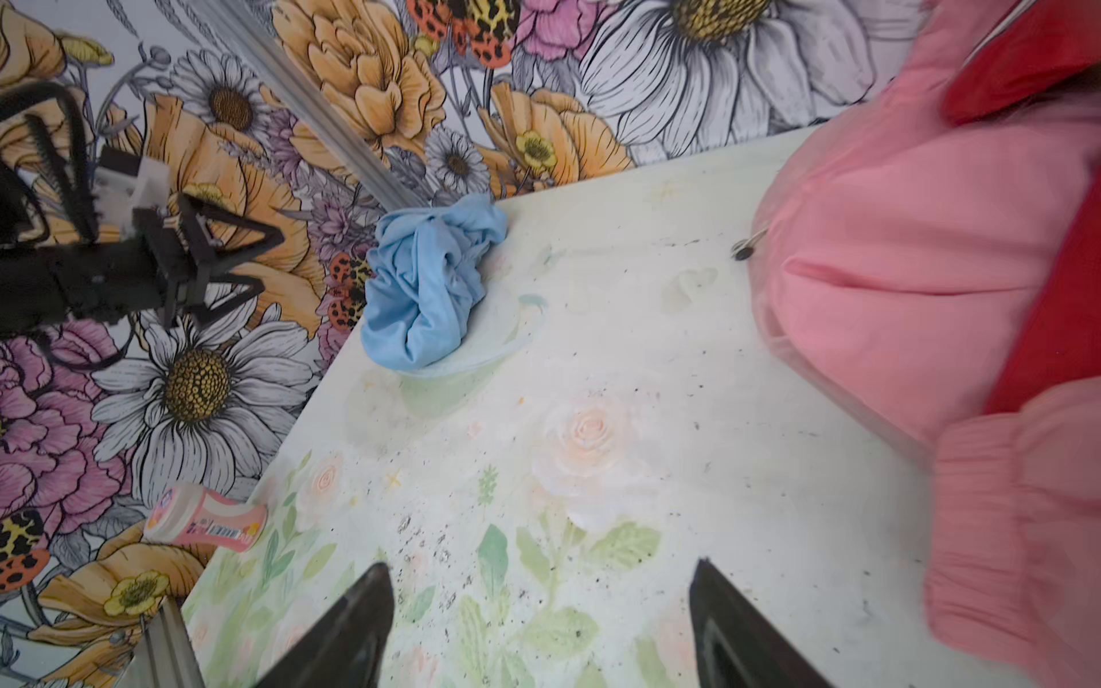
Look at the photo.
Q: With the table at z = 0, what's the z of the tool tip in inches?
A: 7.5 inches
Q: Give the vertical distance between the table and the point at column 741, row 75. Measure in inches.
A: 2.0 inches
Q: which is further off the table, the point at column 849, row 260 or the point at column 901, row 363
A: the point at column 849, row 260
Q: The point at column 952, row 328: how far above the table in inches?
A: 2.0 inches
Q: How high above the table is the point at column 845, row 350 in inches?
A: 1.2 inches
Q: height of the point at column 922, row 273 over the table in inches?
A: 2.5 inches
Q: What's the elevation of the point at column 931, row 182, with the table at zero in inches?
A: 3.0 inches
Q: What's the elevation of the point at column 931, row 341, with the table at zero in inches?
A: 1.7 inches
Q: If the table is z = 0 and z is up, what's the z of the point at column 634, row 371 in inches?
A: 0.0 inches
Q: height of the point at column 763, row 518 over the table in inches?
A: 0.0 inches
